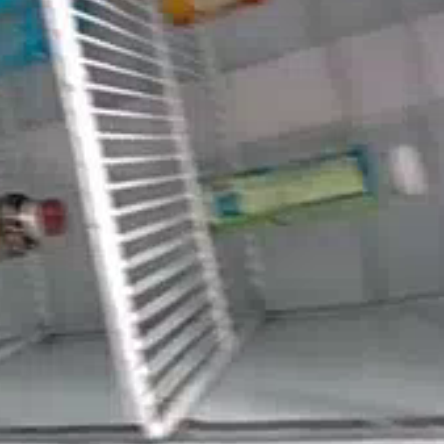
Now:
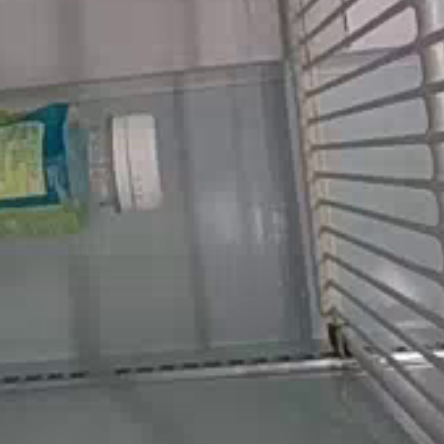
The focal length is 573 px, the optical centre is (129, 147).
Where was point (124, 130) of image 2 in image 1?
[398, 154]
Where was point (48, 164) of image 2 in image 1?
[362, 176]
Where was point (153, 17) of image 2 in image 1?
[396, 70]
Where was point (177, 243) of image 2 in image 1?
[434, 215]
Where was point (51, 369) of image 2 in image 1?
[358, 301]
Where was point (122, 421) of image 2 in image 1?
[414, 318]
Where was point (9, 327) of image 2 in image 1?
[323, 278]
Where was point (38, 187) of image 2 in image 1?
[357, 187]
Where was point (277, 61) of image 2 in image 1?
out of view
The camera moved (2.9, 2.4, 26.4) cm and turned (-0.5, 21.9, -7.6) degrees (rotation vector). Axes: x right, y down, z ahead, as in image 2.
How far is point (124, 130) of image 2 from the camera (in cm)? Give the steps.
Match in image 1: (398, 154)
Lens distortion: small
Without the rotation = (398, 154) rotated by (0.5, -21.9, 7.6) degrees = (159, 167)
Parallax in y = 167 - 130 = 37 px
Pixels from centre = 167 - 147 = 20 px
Depth = (focal length * move down - pixels from centre * move ahead) / parallax = (573 * 2.4 - 20 * 26.4) / 37 = (1375.2 - 528) / 37 = 847.2 / 37 = 22.9 cm
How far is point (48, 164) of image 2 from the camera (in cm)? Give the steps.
Match in image 1: (362, 176)
Lens distortion: small
Without the rotation = (362, 176) rotated by (0.5, -21.9, 7.6) degrees = (127, 183)
Parallax in x = 127 - 48 = 79 px
Pixels from centre = 127 - 129 = -2 px
Depth = (focal length * move right - pixels from centre * move ahead) / parallax = (573 * 2.9 - (-2) * 26.4) / 79 = (1661.7 - (-52.8)) / 79 = 1714.5 / 79 = 21.7 cm
